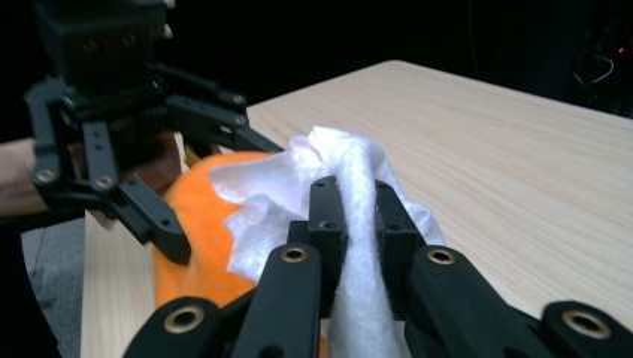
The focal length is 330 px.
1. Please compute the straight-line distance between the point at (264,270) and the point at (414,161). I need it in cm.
About 34.0 cm.
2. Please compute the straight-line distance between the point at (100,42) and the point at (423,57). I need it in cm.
About 135.8 cm.
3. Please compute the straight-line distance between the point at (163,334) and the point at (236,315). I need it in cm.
About 1.5 cm.
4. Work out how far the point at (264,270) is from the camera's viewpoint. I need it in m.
About 0.063 m.
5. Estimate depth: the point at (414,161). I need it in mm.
About 377 mm.
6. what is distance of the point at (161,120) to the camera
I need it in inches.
About 7.4 in.
